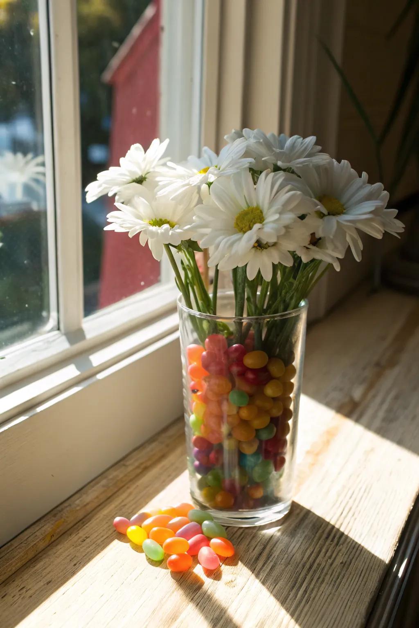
Which of pixel (104,157) and the clear drinking glass located at (242,409) is at the front, depth-wise?
A) pixel (104,157)
B) the clear drinking glass located at (242,409)
B
Does the camera see pixel (236,243) at a greater distance than pixel (118,415)?
A) Yes
B) No
B
quick q: pixel (262,203) under 1 meter from the cam?
A) No
B) Yes
B
What is the distance between the camera and the white daisy located at (251,222)?
A) 0.272 meters
B) 0.575 meters
B
